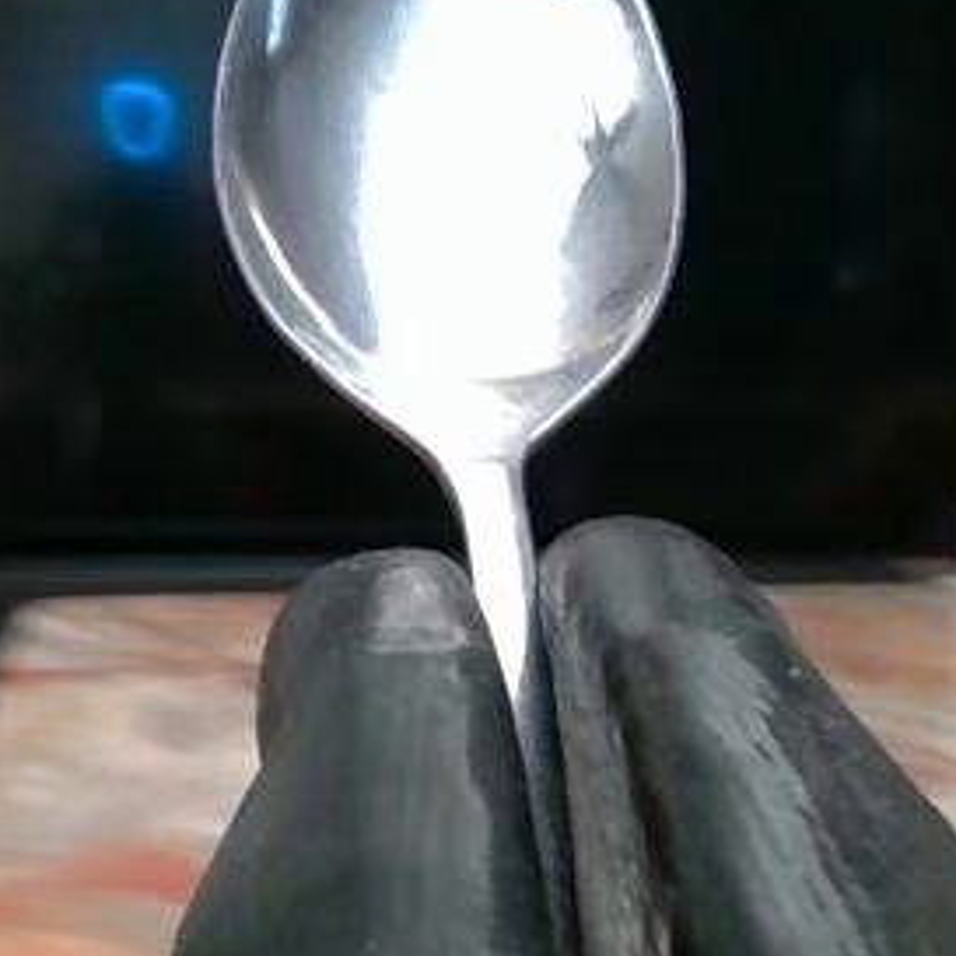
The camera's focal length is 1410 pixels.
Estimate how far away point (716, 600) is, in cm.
8.0
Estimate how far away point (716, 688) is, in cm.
7.1
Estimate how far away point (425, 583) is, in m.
0.089
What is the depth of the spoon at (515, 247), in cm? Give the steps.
Actual span ≈ 3.6 cm
Opposite edges: (319, 369), (682, 145)
Span in the image = sqrt((682 - 319)^2 + (369 - 145)^2) = 427 px
Distance = focal length * actual span / span in the image = 1410 * 3.6 / 427 = 11.9 cm
